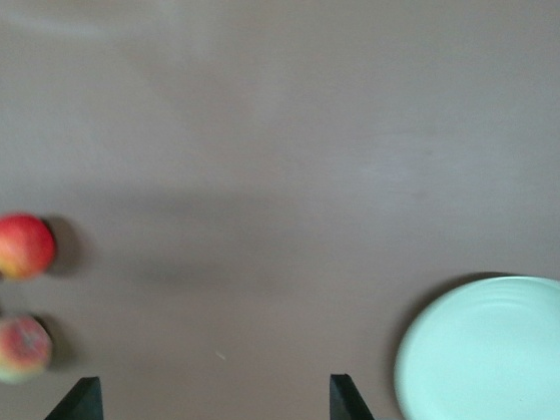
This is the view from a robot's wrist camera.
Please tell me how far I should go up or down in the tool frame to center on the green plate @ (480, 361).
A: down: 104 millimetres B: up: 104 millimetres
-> A
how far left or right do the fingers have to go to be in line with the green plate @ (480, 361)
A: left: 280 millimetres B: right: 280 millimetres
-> B
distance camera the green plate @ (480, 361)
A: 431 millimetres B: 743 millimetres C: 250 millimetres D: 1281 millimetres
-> A
